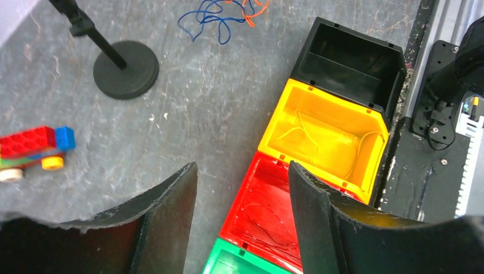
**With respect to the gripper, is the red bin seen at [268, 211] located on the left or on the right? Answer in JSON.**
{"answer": "right"}

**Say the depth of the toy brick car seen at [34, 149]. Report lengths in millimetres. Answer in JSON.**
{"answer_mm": 346}

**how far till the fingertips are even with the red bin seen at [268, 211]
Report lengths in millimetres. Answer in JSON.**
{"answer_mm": 77}

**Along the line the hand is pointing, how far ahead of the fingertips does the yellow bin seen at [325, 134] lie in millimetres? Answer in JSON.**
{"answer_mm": 191}

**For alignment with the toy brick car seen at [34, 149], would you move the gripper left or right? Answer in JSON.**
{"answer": "left"}

